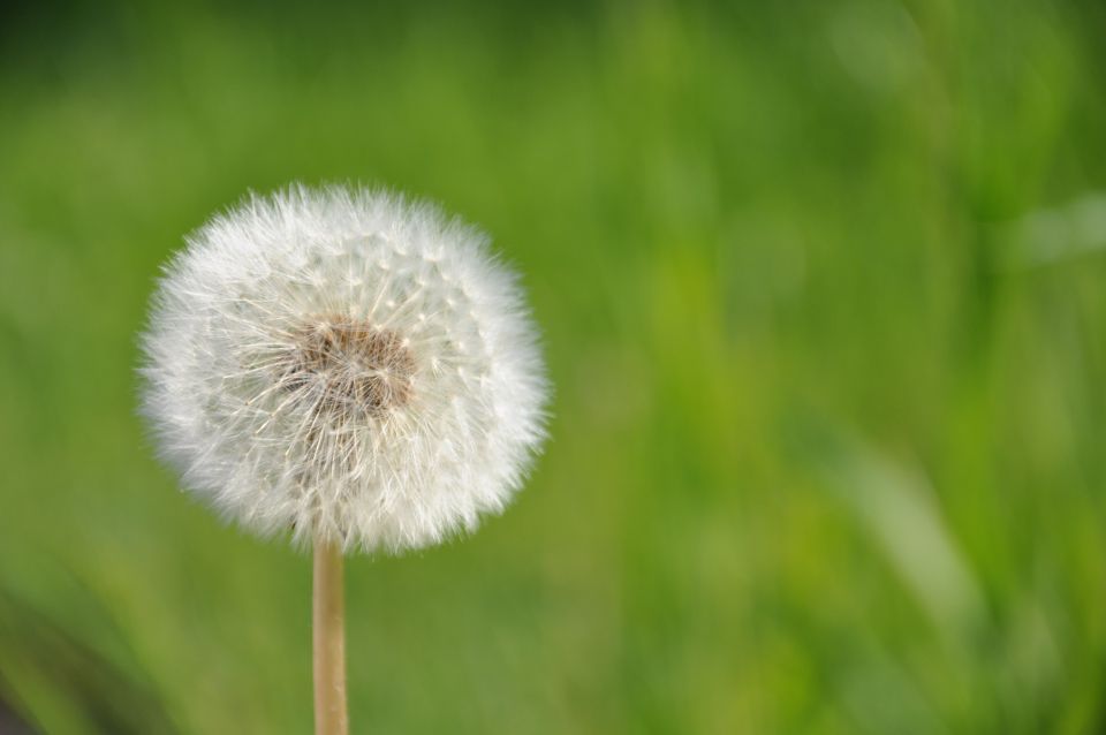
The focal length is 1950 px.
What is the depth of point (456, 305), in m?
0.233
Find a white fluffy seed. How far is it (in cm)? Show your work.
Location: (346, 369)
Opposite edges: (152, 310), (543, 431)
Size in the image = sqrt((543 - 152)**2 + (431 - 310)**2) = 409 px
True size ~ 4.6 cm
Depth = focal length * true size / size in the image = 1950 * 4.6 / 409 = 21.9 cm
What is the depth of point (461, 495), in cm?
21.6
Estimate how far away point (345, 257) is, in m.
0.223
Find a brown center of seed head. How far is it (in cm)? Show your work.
Location: (351, 365)
Opposite edges: (294, 349), (410, 381)
Size in the image = sqrt((410 - 294)**2 + (381 - 349)**2) = 120 px
True size ~ 1.3 cm
Depth = focal length * true size / size in the image = 1950 * 1.3 / 120 = 21.1 cm
